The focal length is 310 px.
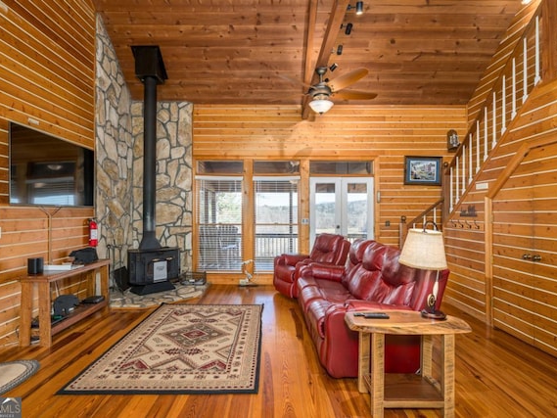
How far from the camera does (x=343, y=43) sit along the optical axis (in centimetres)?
478

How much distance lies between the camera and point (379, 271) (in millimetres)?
3038

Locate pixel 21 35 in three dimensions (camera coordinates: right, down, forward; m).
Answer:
(-2.66, -1.79, 3.10)

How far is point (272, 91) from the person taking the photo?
552 centimetres

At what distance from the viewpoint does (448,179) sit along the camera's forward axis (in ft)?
15.6

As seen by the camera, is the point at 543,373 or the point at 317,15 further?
the point at 317,15

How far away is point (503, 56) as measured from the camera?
4823 millimetres

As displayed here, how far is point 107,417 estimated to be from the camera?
6.50 ft

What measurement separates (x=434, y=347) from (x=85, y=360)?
338 cm

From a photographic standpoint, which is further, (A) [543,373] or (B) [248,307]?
(B) [248,307]

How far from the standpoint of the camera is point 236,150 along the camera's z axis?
5757mm

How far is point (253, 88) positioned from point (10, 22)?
132 inches

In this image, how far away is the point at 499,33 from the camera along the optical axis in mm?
4723

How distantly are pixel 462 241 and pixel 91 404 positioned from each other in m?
4.48

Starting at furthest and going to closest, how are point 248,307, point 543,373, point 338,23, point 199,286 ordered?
point 199,286, point 248,307, point 338,23, point 543,373

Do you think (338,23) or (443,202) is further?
(443,202)

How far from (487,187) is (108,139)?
5.35 meters

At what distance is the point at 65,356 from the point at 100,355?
0.33 meters

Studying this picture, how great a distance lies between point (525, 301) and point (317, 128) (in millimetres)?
3997

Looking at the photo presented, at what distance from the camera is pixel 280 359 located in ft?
9.14

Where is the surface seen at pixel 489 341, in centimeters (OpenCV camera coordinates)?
(222, 139, 325)

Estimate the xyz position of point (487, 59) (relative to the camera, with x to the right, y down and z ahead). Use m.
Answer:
(3.41, -2.44, 5.06)

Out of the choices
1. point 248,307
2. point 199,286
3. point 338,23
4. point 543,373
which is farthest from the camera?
point 199,286
